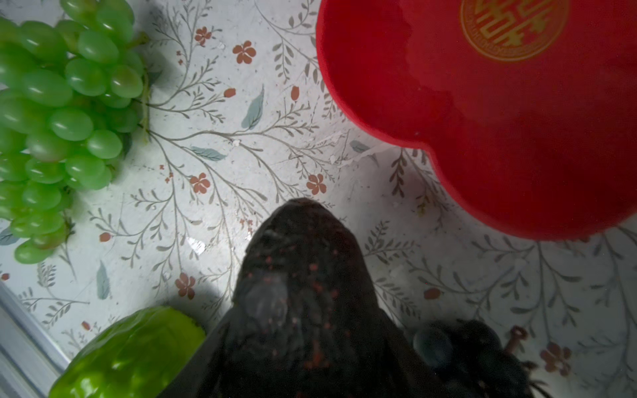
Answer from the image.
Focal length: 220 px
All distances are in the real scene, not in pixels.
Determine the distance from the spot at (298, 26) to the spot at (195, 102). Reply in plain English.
The straight-line distance between the spot at (298, 26) and the spot at (195, 102) is 0.092 metres.
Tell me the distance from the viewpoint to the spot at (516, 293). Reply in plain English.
The scene depth at the spot at (516, 293) is 0.141 metres.
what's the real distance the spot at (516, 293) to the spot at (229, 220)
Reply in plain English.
The actual distance between the spot at (516, 293) and the spot at (229, 220) is close to 0.195 metres.
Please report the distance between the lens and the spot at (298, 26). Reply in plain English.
Looking through the camera, the spot at (298, 26) is about 0.158 metres away.
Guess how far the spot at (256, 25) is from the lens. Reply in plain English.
Along the camera's viewing axis, the spot at (256, 25) is 0.162 metres out.
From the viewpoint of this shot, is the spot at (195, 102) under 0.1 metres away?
nope
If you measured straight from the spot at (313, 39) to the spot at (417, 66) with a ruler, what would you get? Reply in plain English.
The distance from the spot at (313, 39) to the spot at (417, 66) is 0.072 metres.
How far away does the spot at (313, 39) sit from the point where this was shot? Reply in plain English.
In camera coordinates, the spot at (313, 39) has a depth of 0.157 metres.
